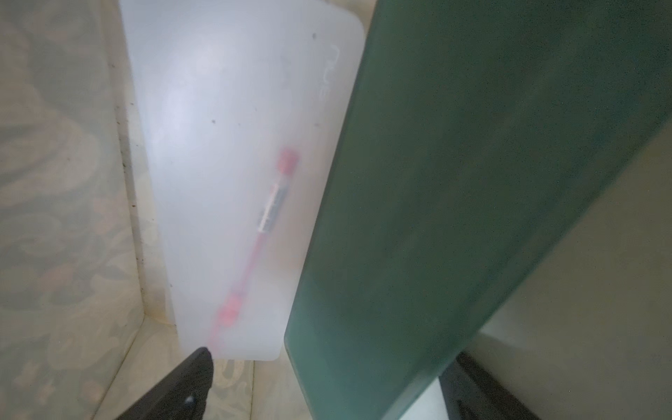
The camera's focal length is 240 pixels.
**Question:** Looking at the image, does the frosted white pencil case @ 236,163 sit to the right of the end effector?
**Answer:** no

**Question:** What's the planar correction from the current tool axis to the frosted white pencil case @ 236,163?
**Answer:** 4.1 centimetres left, 6.2 centimetres up

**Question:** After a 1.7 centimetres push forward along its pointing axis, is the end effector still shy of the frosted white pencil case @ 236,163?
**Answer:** yes

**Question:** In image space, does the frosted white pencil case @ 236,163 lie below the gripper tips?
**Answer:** no

